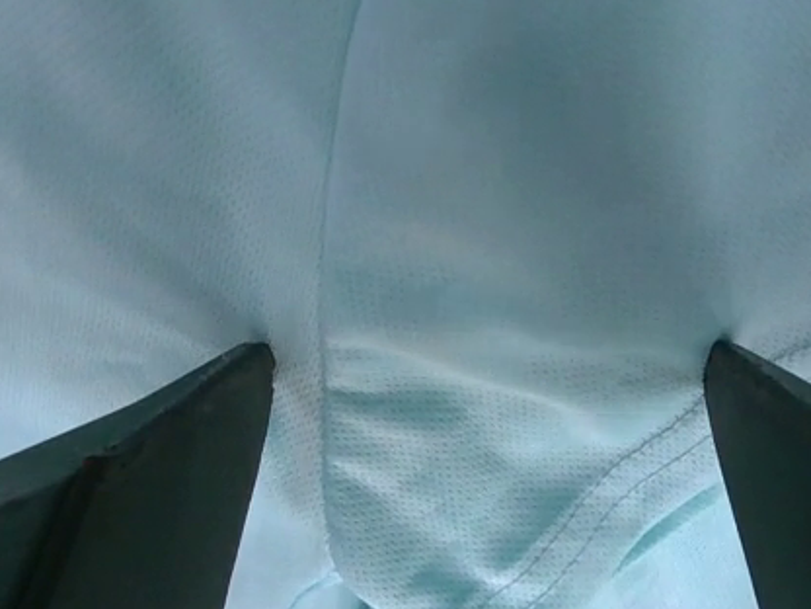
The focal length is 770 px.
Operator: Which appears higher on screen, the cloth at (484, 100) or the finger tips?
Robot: The cloth at (484, 100).
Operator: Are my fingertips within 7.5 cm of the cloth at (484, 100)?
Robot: Yes.
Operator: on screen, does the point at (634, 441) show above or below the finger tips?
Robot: Below.
